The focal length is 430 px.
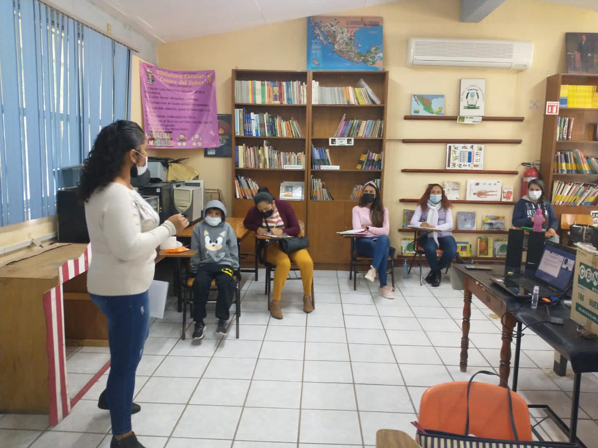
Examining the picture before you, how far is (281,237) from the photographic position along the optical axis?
402 cm

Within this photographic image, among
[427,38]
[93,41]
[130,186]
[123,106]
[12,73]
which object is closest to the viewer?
[130,186]

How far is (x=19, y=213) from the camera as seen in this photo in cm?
282

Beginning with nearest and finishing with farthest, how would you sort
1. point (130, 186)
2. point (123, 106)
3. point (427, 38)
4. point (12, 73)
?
point (130, 186), point (12, 73), point (123, 106), point (427, 38)

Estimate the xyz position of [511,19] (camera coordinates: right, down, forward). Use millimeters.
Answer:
(2632, -2534, 5316)

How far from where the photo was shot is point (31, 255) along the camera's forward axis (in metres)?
2.71

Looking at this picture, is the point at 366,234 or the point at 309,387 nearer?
the point at 309,387

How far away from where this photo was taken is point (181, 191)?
4.55 m

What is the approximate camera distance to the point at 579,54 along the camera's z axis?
207 inches

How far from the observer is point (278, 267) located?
13.2 feet

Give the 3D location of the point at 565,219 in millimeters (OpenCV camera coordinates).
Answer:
(3273, -60, 5266)

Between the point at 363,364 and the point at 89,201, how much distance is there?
2.11m

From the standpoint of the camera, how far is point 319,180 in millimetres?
5508

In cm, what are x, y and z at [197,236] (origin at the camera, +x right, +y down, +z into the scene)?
(-86, 11, 364)

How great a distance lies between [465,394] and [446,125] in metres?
4.66

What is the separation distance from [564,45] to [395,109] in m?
2.20

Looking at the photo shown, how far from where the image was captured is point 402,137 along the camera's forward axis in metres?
5.55

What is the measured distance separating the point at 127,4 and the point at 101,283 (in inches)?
126

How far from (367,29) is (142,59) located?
2.73 meters

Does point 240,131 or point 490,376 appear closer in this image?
point 490,376

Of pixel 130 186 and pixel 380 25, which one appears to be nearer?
pixel 130 186

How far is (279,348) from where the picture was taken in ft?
10.8

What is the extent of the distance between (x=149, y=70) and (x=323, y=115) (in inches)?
86.1
